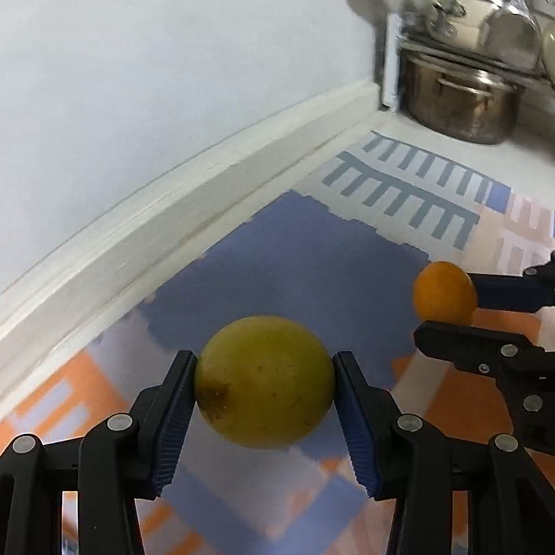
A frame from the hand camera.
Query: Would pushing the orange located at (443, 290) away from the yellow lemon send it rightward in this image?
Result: yes
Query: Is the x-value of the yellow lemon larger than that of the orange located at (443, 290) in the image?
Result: no
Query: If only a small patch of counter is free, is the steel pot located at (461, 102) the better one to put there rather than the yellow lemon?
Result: no
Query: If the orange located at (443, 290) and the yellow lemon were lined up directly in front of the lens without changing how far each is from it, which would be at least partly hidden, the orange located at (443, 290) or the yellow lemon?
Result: the orange
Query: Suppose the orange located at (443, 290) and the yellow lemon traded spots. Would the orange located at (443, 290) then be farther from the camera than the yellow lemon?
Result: no
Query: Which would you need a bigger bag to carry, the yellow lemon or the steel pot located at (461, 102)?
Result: the steel pot
